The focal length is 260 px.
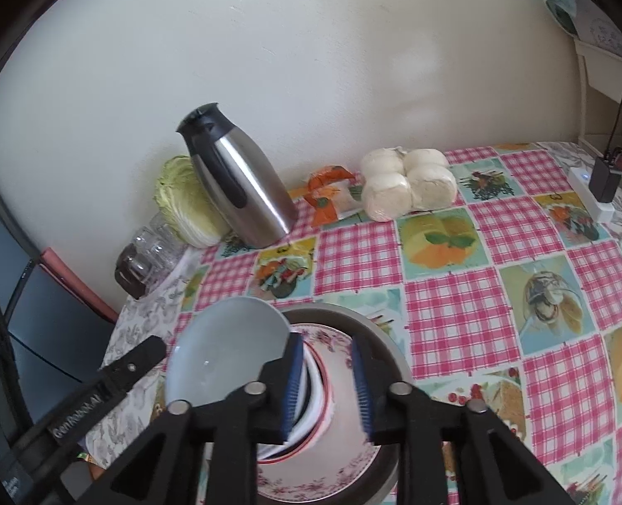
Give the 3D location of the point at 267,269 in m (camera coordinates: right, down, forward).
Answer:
(-0.074, 0.029, 0.427)

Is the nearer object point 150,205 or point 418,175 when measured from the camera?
point 418,175

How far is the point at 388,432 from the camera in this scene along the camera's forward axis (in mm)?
58

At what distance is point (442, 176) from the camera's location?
12.33 inches

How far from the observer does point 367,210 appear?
37.2 centimetres

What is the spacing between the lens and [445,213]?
347 millimetres

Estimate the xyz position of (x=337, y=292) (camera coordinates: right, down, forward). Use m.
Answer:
(0.035, 0.054, 0.337)

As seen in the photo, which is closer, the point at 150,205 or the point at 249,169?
the point at 249,169

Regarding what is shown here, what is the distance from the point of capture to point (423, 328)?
255 millimetres

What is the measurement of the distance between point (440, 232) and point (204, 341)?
0.321 m

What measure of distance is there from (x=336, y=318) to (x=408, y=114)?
1.458ft

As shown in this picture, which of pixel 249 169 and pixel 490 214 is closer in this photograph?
pixel 490 214

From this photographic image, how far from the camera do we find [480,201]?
13.26 inches

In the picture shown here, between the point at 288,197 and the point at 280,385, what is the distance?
422 mm

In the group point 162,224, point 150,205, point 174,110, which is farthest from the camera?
point 150,205

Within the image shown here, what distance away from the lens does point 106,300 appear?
121.3 cm

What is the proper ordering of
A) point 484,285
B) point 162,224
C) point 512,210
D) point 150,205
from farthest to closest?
point 150,205 > point 162,224 > point 512,210 > point 484,285

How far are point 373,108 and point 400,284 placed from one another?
0.366m

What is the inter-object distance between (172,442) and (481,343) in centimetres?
27.8

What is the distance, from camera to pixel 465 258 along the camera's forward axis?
0.935 ft

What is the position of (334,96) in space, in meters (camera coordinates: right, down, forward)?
(0.042, -0.316, 0.443)

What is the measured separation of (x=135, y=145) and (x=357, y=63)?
58.0 centimetres

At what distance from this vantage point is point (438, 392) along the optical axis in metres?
0.202
